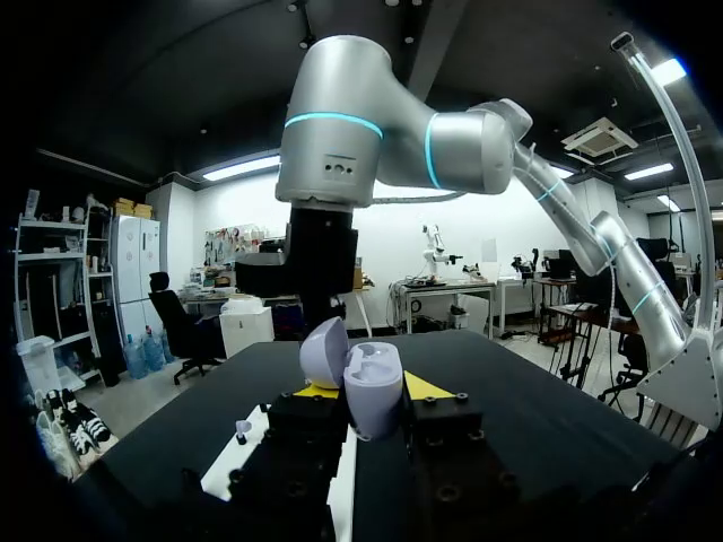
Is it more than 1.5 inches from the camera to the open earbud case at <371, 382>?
yes
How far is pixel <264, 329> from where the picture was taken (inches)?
about 81.7 inches
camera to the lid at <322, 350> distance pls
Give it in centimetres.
about 9.4 centimetres
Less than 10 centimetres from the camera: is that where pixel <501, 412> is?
no
